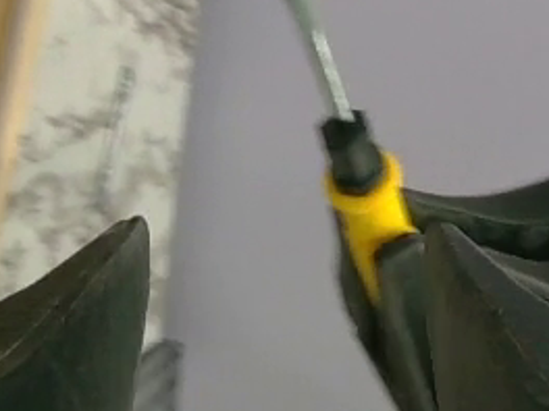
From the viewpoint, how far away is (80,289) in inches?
4.32

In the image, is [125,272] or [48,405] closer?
[48,405]

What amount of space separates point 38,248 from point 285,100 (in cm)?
30.8

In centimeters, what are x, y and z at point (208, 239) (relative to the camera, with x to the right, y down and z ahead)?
(-6.2, 3.2, 79.6)

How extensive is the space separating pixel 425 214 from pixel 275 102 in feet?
1.781

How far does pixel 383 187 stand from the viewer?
195 mm

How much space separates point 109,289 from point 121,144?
52.6 cm

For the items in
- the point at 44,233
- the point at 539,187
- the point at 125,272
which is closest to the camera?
the point at 125,272

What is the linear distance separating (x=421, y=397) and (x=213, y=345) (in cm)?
59.2

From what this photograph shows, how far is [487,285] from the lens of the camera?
10.8 cm

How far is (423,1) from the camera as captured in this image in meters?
0.729

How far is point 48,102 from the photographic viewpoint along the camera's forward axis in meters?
0.511

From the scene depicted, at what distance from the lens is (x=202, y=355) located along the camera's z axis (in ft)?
2.692

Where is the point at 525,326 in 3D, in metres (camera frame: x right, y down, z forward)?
(0.029, 0.014, 0.094)

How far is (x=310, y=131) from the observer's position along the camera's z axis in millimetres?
763

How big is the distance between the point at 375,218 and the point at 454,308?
0.089 meters

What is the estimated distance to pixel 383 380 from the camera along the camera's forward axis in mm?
249

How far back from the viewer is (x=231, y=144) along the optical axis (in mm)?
776

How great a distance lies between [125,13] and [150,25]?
0.054m

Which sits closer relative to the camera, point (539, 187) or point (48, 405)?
point (48, 405)

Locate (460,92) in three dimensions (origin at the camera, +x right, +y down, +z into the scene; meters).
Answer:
(0.170, -0.104, 0.731)

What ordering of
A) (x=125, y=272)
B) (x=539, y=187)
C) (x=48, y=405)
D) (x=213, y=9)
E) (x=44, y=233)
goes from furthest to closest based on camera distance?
(x=213, y=9), (x=44, y=233), (x=539, y=187), (x=125, y=272), (x=48, y=405)
